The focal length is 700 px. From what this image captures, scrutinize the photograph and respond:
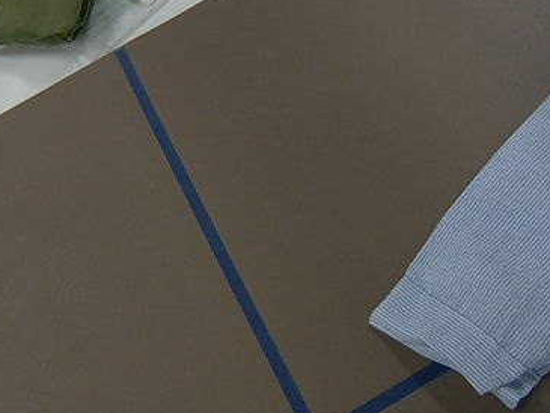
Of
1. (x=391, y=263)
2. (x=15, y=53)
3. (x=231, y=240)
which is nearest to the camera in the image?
(x=391, y=263)

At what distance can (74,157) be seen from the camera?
24.65 inches

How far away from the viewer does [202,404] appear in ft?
1.67

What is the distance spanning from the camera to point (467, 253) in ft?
1.63

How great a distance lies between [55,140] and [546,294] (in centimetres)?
43.4

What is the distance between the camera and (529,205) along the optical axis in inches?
19.90

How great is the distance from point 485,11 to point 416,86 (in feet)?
0.30

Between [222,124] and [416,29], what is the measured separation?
0.608 ft

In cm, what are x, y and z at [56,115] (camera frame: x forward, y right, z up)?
(65.1, -19.8, 8.3)

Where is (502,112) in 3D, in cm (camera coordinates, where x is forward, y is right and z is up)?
(54.2, 17.9, 7.4)

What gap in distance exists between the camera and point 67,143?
0.63m

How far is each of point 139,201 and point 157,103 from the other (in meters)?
0.10

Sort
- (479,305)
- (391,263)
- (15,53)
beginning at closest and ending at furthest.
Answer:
1. (479,305)
2. (391,263)
3. (15,53)

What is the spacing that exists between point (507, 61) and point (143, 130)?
0.31m

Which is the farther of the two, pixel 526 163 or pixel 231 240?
pixel 231 240

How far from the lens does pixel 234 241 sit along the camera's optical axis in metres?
0.55

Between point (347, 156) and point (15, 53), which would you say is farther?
point (15, 53)

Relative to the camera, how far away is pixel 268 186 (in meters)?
0.57

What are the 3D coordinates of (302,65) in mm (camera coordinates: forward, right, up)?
(607, 24, 122)

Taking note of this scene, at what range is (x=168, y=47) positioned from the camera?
652 mm

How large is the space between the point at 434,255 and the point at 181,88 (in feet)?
0.89

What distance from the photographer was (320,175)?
560 millimetres

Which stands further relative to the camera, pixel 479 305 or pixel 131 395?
pixel 131 395
